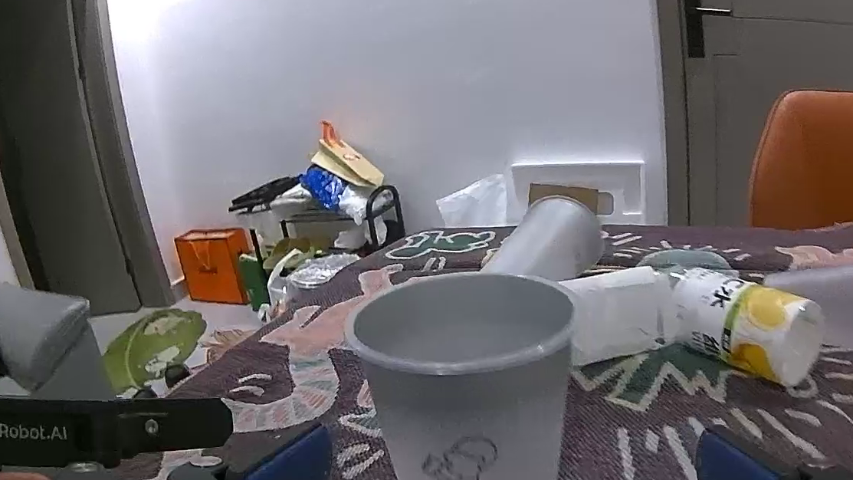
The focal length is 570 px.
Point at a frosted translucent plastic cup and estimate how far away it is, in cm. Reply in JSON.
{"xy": [487, 329], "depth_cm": 22.8}
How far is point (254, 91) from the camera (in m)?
2.081
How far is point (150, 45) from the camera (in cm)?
212.4
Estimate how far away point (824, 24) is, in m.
1.398
